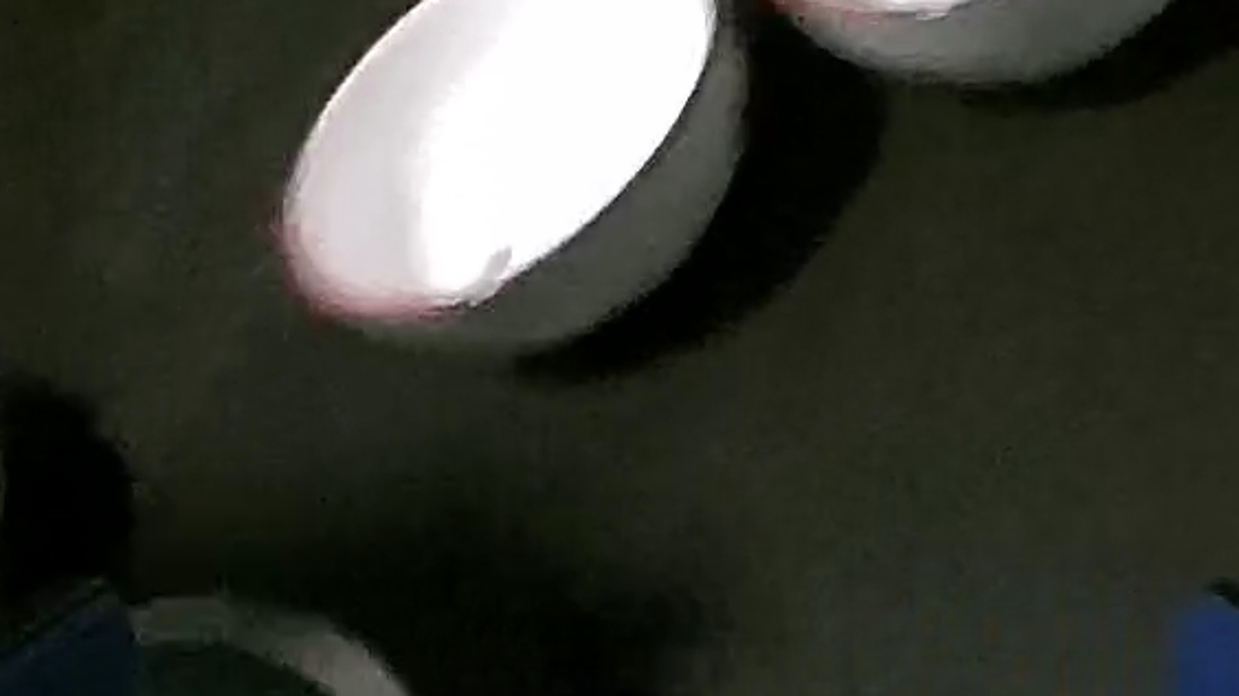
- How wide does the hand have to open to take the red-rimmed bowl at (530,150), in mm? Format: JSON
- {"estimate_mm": 85}
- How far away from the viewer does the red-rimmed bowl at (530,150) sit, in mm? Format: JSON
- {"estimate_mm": 295}
